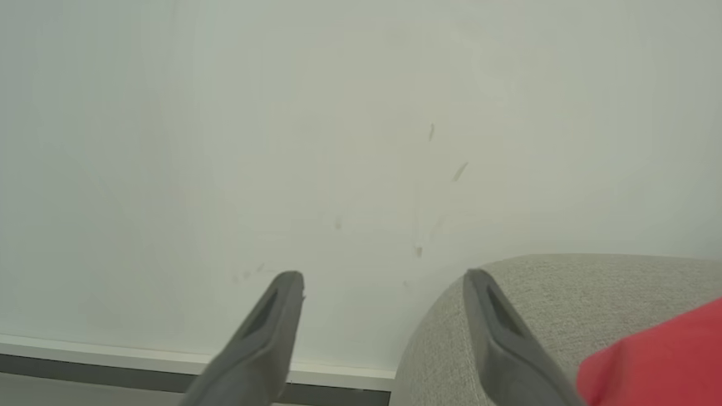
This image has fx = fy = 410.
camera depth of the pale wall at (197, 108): 40 centimeters
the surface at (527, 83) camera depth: 36 centimeters
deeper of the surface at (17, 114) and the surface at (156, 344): The surface at (156, 344)
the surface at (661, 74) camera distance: 34 centimeters
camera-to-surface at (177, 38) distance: 39 centimeters
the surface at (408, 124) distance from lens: 38 centimeters
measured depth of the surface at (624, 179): 37 centimeters
